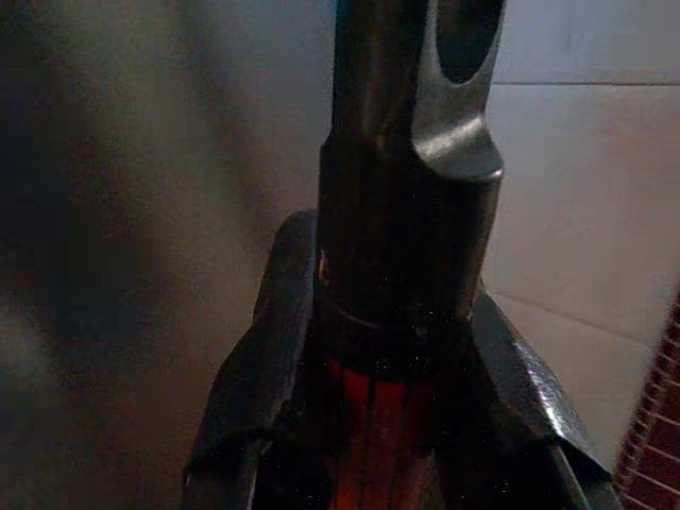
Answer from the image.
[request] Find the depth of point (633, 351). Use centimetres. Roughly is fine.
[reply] 40
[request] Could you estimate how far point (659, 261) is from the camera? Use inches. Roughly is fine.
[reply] 14
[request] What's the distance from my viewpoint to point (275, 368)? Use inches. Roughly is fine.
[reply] 2
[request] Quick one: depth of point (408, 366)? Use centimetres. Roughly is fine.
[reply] 6
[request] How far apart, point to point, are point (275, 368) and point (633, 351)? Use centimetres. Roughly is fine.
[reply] 45
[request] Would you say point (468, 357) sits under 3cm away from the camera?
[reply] No
